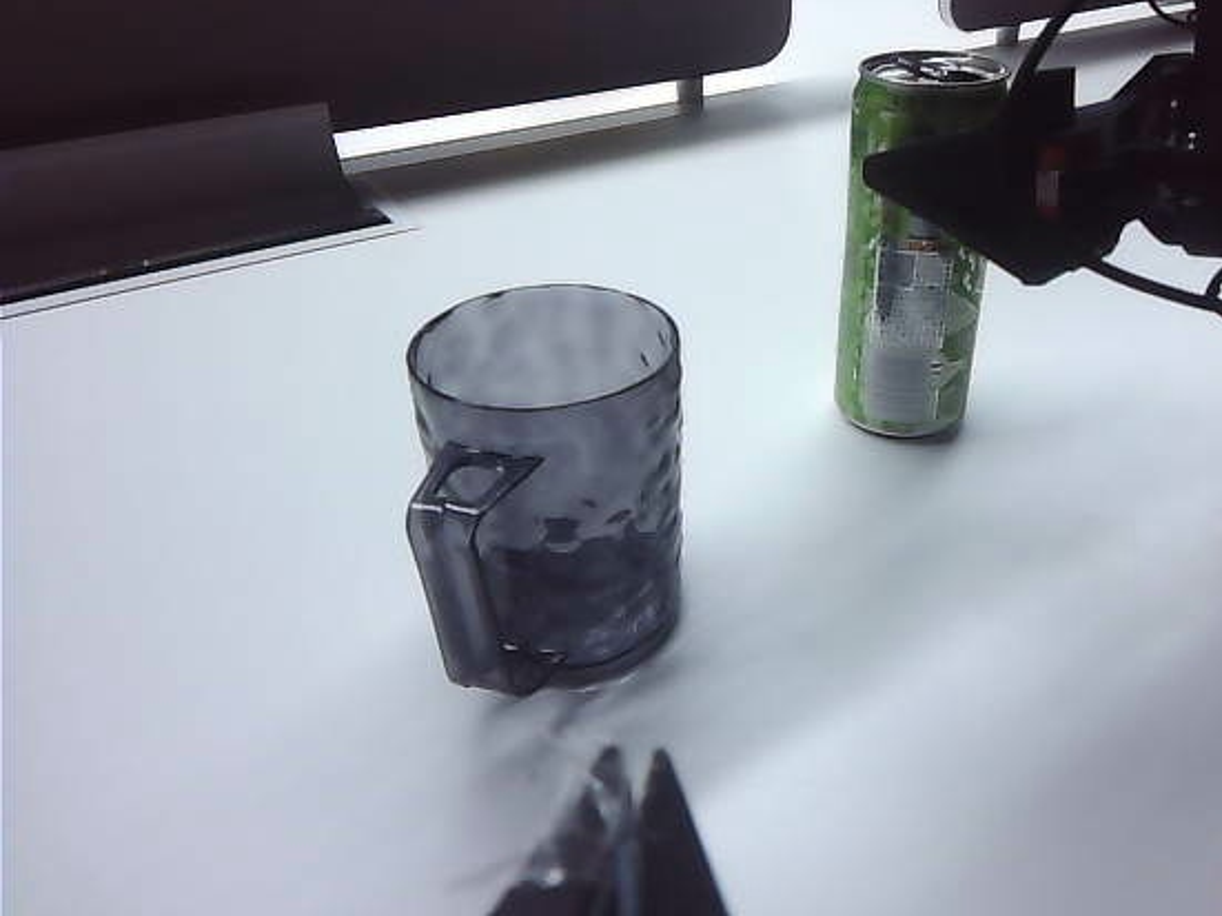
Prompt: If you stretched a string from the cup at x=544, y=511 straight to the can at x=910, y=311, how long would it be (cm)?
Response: They're about 17.0 cm apart.

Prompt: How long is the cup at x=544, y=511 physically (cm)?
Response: I make the cup at x=544, y=511 about 11.6 cm.

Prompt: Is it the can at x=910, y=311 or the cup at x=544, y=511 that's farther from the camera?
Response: The more distant is the can.

